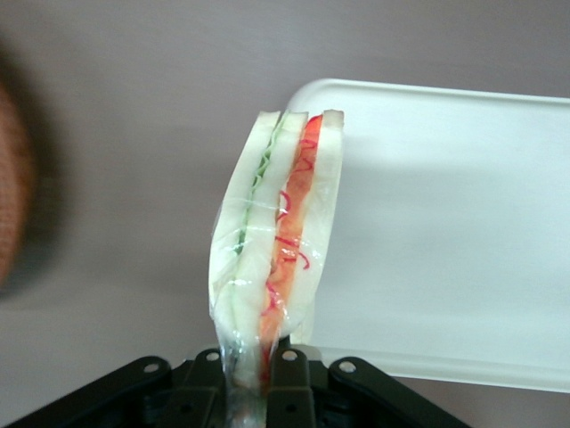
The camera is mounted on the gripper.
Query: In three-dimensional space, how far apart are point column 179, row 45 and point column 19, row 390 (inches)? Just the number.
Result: 16.2
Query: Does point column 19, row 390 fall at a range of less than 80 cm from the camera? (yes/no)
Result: yes
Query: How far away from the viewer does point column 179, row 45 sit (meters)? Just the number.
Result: 0.267
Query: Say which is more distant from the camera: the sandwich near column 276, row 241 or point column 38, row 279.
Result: point column 38, row 279
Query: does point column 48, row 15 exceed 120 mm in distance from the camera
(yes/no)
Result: yes
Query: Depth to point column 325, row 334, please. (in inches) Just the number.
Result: 13.5
